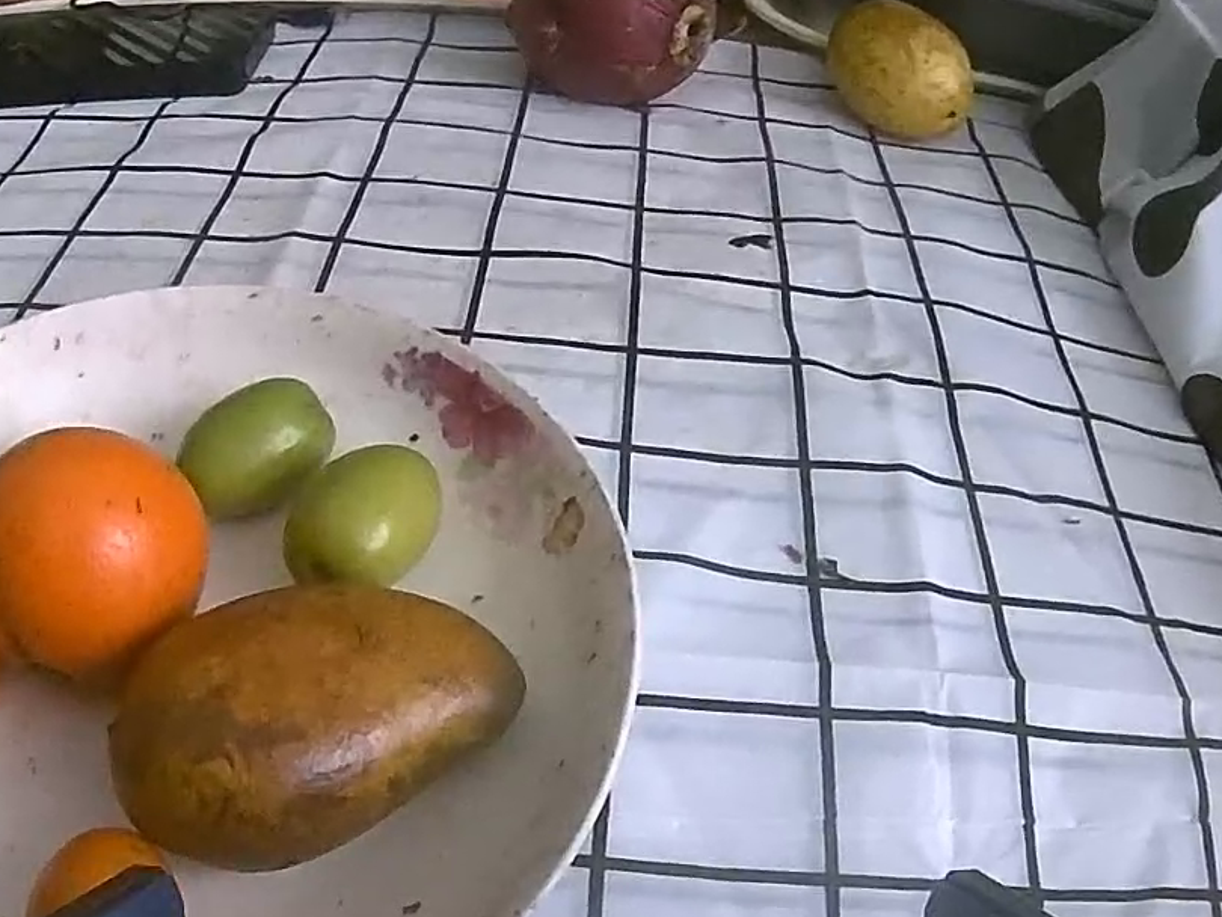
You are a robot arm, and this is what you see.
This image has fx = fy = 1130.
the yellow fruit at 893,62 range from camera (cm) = 38.6
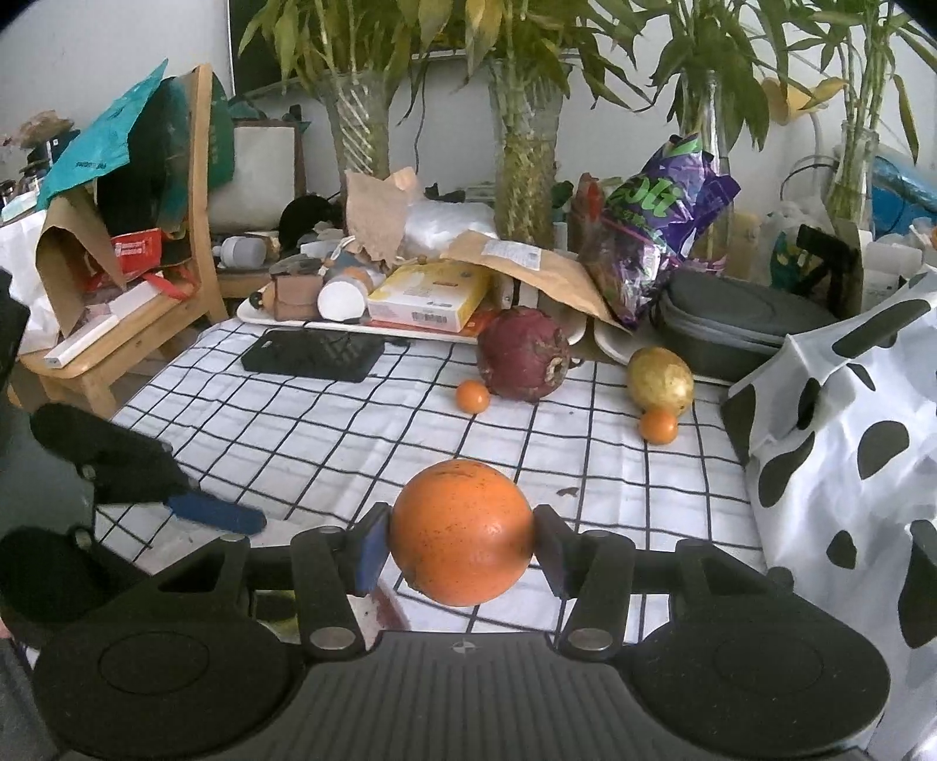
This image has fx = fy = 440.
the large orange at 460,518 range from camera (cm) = 11.8
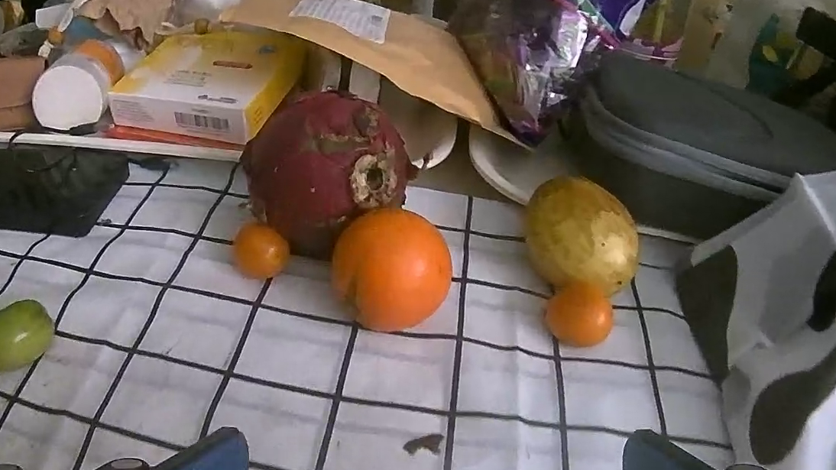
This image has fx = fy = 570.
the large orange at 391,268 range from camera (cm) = 22.7
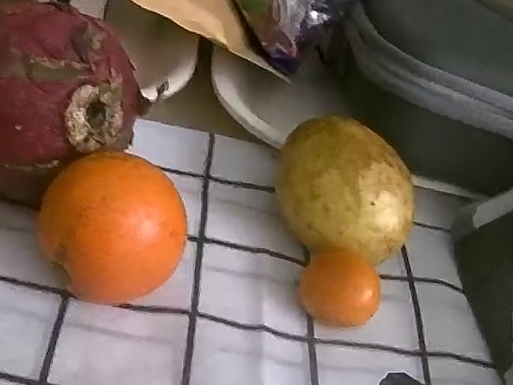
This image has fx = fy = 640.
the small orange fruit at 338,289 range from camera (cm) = 23.1
